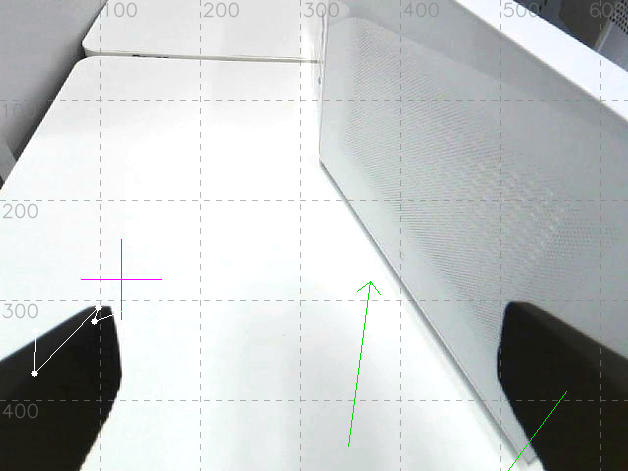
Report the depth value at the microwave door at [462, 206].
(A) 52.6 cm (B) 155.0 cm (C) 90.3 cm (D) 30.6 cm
(D) 30.6 cm
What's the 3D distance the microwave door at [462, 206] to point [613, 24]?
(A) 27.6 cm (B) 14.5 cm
(A) 27.6 cm
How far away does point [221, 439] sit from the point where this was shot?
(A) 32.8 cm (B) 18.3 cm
(A) 32.8 cm
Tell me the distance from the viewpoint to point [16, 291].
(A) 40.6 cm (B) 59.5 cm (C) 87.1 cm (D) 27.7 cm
(A) 40.6 cm
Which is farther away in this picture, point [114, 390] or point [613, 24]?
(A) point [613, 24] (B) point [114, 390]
(A) point [613, 24]
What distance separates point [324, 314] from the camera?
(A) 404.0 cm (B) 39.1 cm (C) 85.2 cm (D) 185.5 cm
(B) 39.1 cm
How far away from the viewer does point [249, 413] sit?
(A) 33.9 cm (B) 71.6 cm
(A) 33.9 cm
